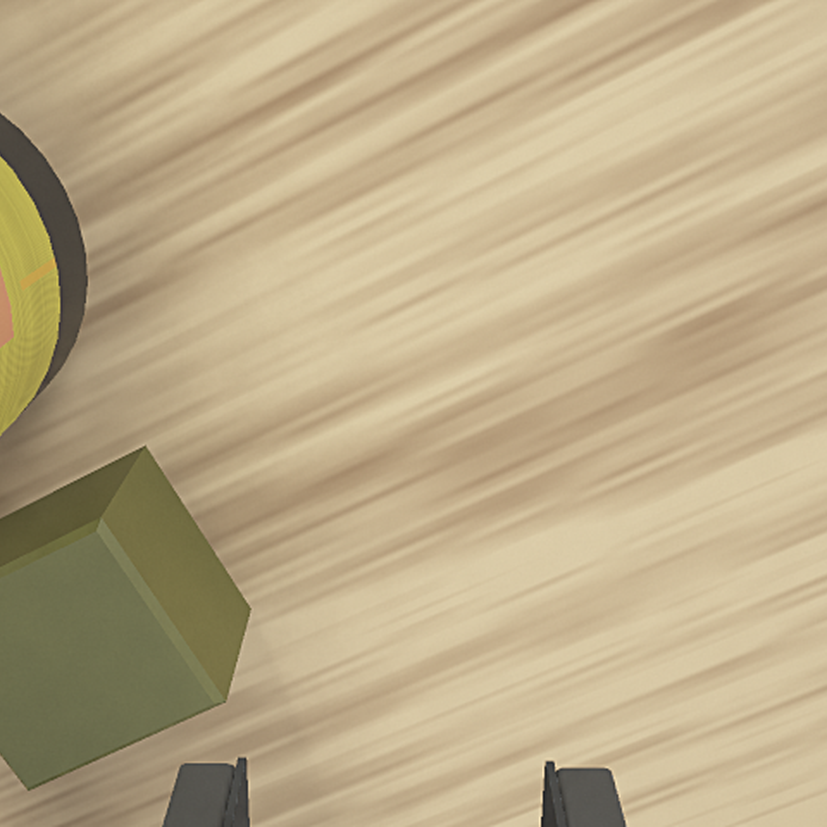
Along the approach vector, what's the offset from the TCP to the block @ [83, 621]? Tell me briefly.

Approx. 37 millimetres.

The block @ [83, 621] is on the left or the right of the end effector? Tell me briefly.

Looks like left.

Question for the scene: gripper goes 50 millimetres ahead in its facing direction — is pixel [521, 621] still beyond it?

yes

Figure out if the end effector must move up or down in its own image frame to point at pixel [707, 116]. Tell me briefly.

Up, toward pixel [707, 116].

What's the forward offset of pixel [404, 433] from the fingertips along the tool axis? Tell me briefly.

67 millimetres from the fingertips.

